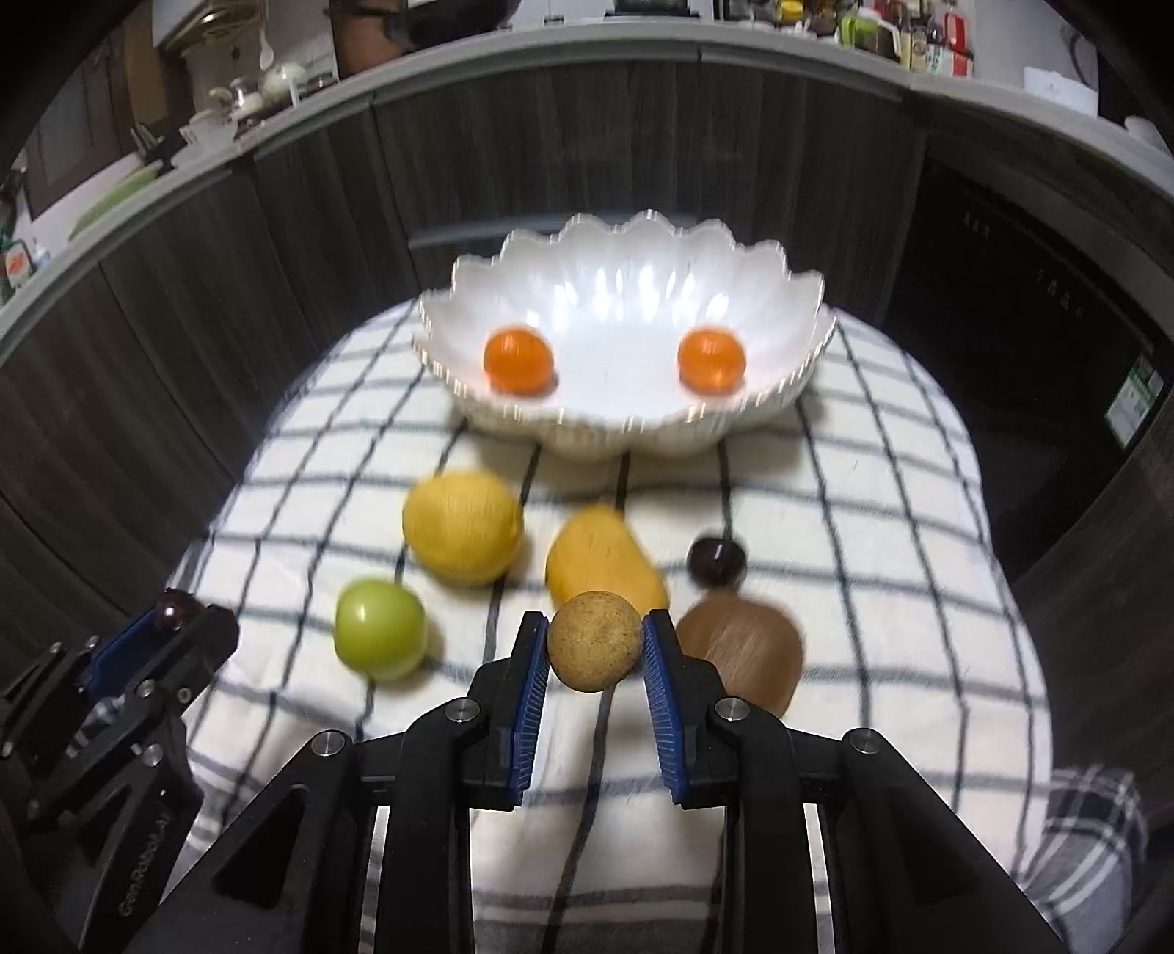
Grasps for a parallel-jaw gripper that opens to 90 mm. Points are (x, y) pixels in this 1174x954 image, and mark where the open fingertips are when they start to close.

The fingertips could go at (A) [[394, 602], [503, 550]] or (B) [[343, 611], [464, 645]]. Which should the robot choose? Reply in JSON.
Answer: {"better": "B", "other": "finger_hits_object"}

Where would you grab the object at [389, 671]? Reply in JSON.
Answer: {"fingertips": [[340, 669], [448, 619]]}

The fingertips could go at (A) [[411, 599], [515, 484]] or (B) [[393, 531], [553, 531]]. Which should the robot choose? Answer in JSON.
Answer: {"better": "B", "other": "blocked"}

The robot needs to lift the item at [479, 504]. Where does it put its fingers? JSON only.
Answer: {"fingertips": [[394, 534], [549, 544]]}

